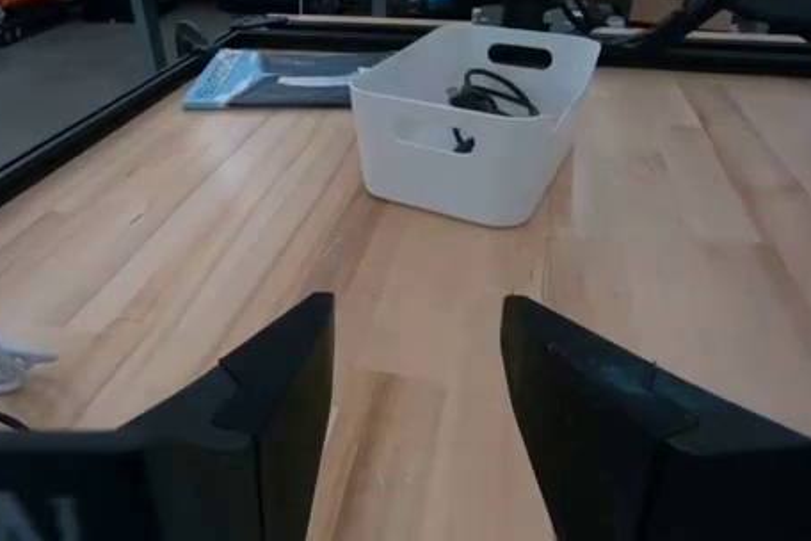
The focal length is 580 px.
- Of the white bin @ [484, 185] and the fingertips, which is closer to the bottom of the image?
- the fingertips
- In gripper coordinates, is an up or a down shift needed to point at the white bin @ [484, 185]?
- down
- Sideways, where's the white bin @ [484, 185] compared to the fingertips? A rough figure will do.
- right: 0.06 metres
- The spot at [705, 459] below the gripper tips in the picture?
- yes
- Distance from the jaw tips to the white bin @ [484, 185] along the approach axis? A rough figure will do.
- 0.26 metres
